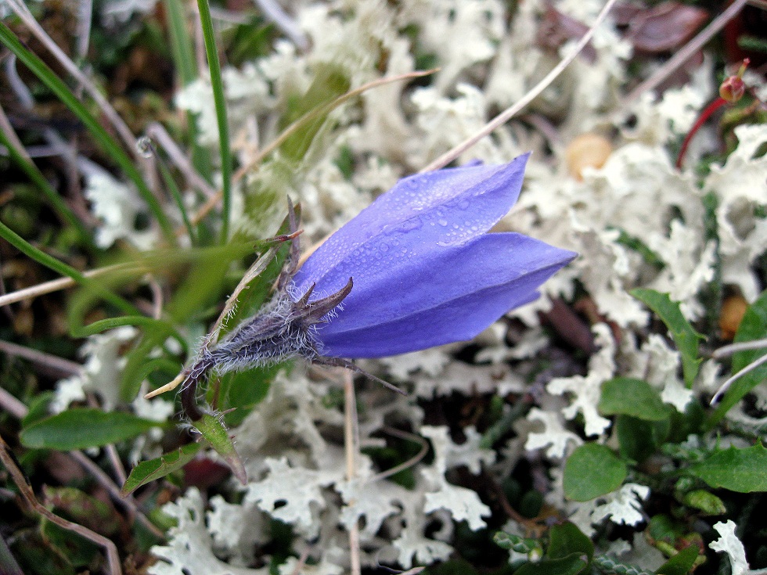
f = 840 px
Prompt: For a 3cm opening, is the purple bellflower at (395, 276) narrow enough? Return JSON.
Response: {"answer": true}

Prompt: Calculate the distance from the flower petal at (440, 296) to the flower stem at (697, 127). (Unit: cm) Return JSON.
Response: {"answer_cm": 4.7}

Prompt: The flower petal at (440, 296) — how wide is it in reality (cm)? Return JSON.
Response: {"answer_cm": 0.8}

Prompt: Roughly how far is the green leaf at (83, 429) from the purple bellflower at (395, 276) in the actual scene (cm)? Return JSON.
Response: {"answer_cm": 3.8}

Prompt: Sanity check: how long is the flower petal at (440, 296) really (cm)? Return JSON.
Response: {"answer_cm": 2.5}

